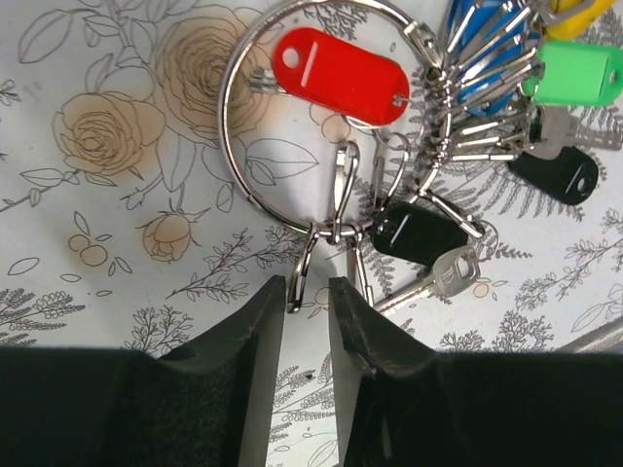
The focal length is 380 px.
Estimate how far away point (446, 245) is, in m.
0.154
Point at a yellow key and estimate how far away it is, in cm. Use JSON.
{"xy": [574, 26], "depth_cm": 13.7}
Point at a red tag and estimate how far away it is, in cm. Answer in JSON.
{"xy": [321, 68], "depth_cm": 12.5}
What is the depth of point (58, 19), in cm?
11.0
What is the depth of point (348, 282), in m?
0.133
